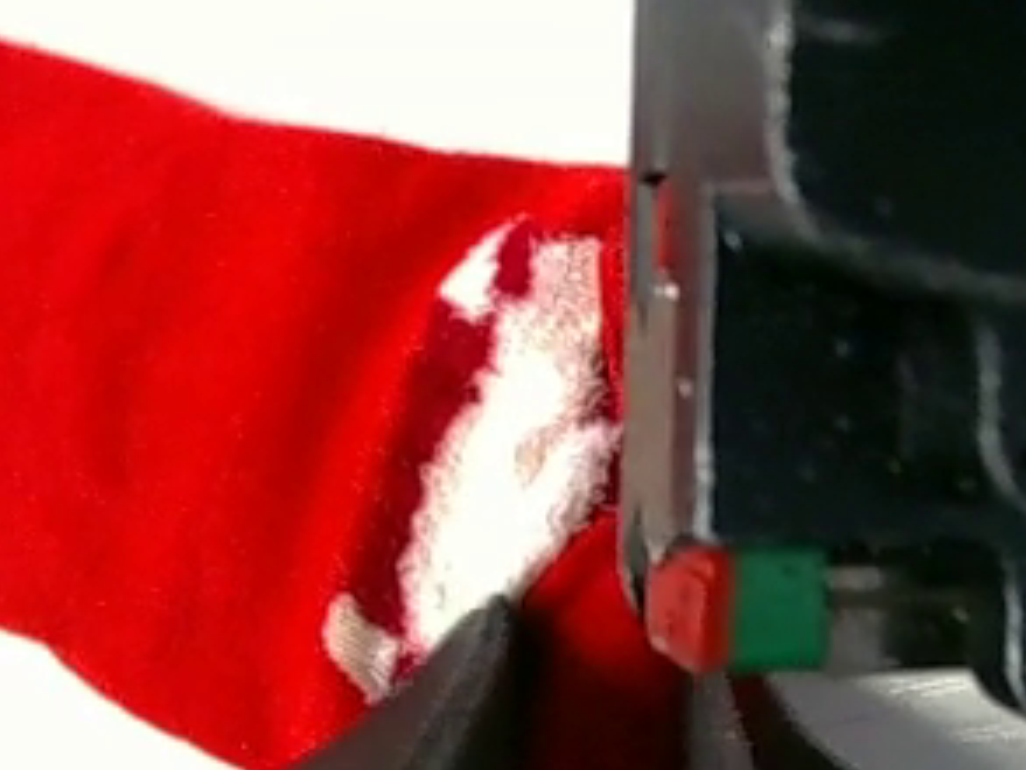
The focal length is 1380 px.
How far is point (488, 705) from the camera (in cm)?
13.1
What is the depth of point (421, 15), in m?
0.181
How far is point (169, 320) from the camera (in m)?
0.179
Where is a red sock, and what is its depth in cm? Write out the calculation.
Pixel: (218, 400)
Edges: (46, 642), (342, 138)
Span in the image = √((342 − 46)² + (642 − 138)²) = 584 px
True span ≈ 7.9 cm
Distance = focal length × true span ÷ span in the image = 1380 × 7.9 ÷ 584 = 18.7 cm
